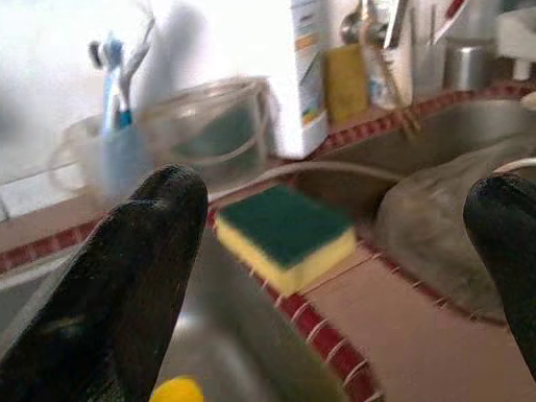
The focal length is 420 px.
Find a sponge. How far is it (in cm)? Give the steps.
Location: (288, 235)
Endpoints: (254, 269), (312, 200)
Size in the image = √((312 − 254)² + (269 − 200)²) = 90 px
Real size ≈ 7.2 cm
Depth = focal length × real size ÷ size in the image = 420 × 7.2 ÷ 90 = 33.6 cm
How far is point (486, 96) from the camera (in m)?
0.63
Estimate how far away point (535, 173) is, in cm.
53.8
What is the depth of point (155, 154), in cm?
41.0
